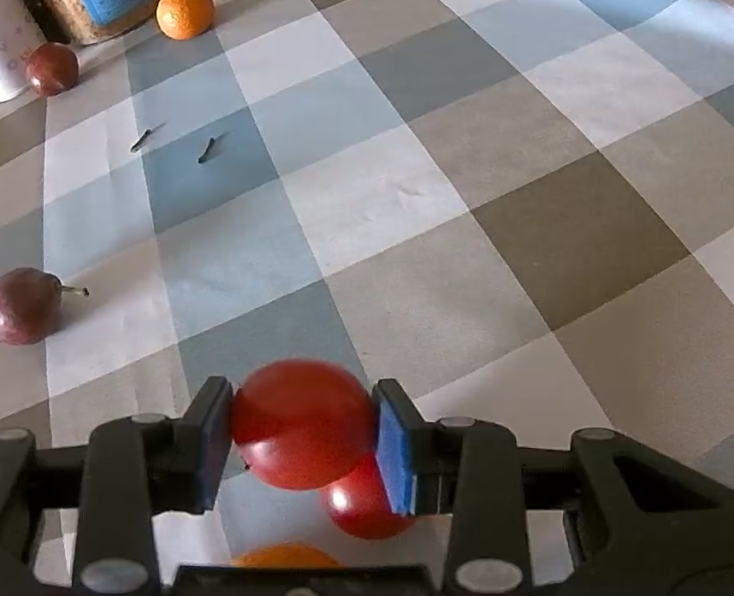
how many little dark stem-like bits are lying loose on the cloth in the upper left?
there are two of them.
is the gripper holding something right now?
yes, it is
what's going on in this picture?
a black gripper is working over a table with a checkered cloth and some small fruits scattered around.
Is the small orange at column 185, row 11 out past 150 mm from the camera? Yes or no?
yes
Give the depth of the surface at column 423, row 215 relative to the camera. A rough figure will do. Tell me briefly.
Roughly 251 mm from the viewpoint.
